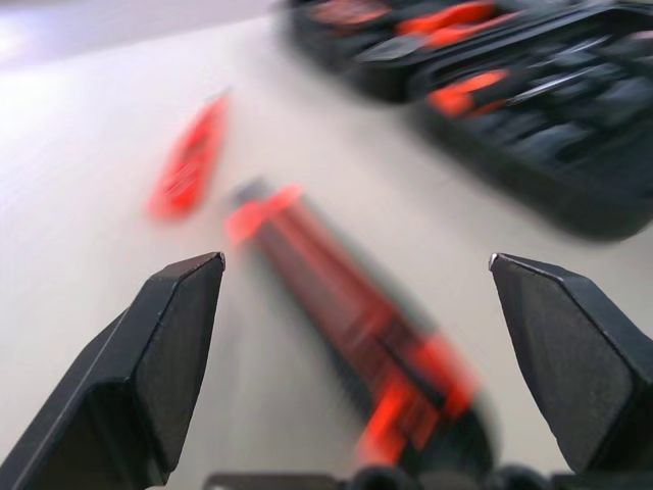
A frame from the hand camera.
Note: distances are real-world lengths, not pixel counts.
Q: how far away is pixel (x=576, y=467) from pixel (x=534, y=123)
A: 174 millimeters.
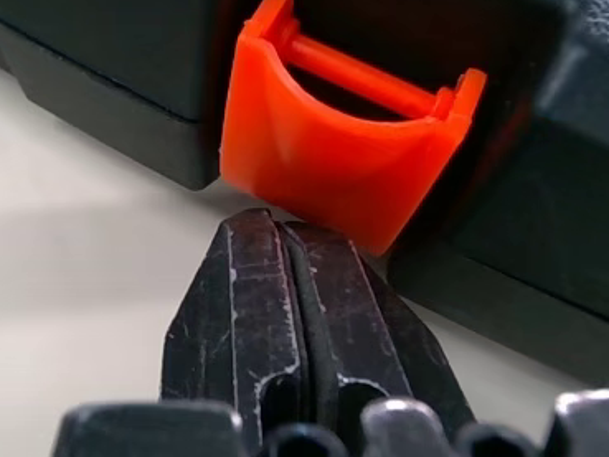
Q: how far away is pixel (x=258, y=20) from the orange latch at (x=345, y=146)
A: 17 millimeters.
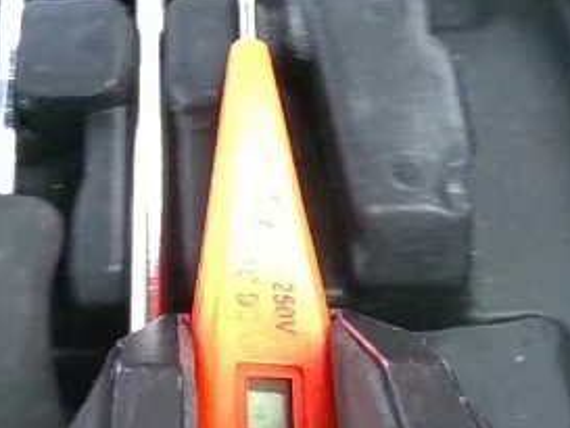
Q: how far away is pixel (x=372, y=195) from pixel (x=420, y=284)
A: 14 millimeters.
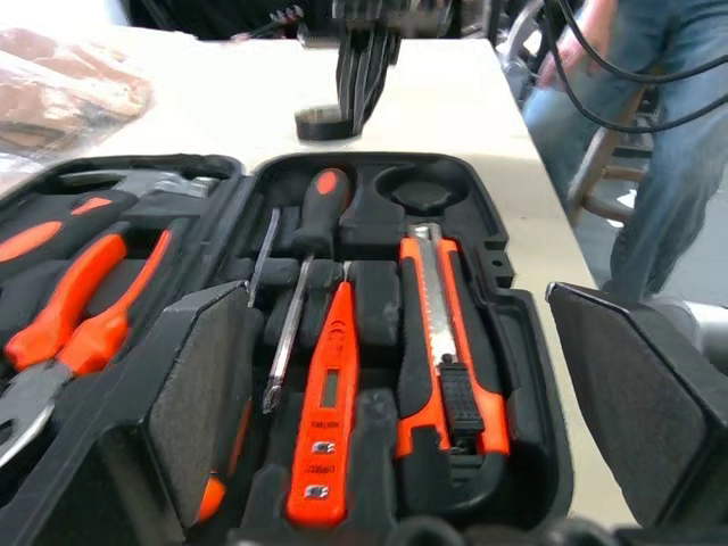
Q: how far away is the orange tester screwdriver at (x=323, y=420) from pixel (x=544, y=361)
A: 81 millimeters.
